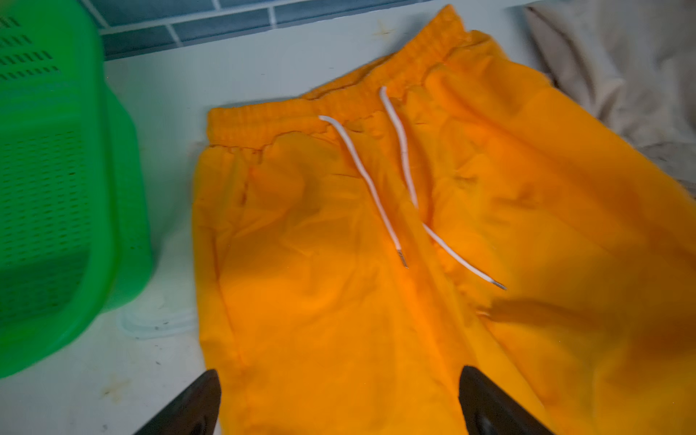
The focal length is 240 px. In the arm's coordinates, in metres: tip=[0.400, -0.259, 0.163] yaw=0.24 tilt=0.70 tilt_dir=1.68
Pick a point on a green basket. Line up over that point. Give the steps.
Green basket: pixel (76, 257)
Going straight down, the gripper lands at: (321, 328)
Error right in the picture ~ -0.235 m
Error up in the picture ~ 0.065 m
Picture right, in the arm's axes = (cos(yaw), sin(yaw)) = (cos(0.24), sin(0.24)) = (0.971, 0.238)
Picture up, in the arm's axes = (-sin(yaw), cos(yaw)) = (-0.238, 0.971)
Move = error right * picture right + error up * picture up = -0.235 * (0.971, 0.238) + 0.065 * (-0.238, 0.971) = (-0.244, 0.007) m
Goal = tip + move = (0.400, -0.259) + (-0.244, 0.007) = (0.156, -0.252) m
Distance to move = sqrt((-0.244)**2 + 0.007**2) = 0.244 m
Lined up to begin with (within 0.02 m)? 0.244 >= 0.02, so no
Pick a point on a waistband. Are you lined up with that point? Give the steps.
Waistband: pixel (346, 98)
Going straight down, the gripper lands at: (321, 328)
Error right in the picture ~ 0.026 m
Error up in the picture ~ 0.228 m
Picture right, in the arm's axes = (cos(yaw), sin(yaw)) = (cos(0.24), sin(0.24)) = (0.971, 0.238)
Picture up, in the arm's axes = (-sin(yaw), cos(yaw)) = (-0.238, 0.971)
Move = error right * picture right + error up * picture up = 0.026 * (0.971, 0.238) + 0.228 * (-0.238, 0.971) = (-0.029, 0.228) m
Goal = tip + move = (0.400, -0.259) + (-0.029, 0.228) = (0.371, -0.031) m
Distance to move = sqrt((-0.029)**2 + 0.228**2) = 0.230 m
Lined up (within 0.02 m)? 0.230 >= 0.02, so no
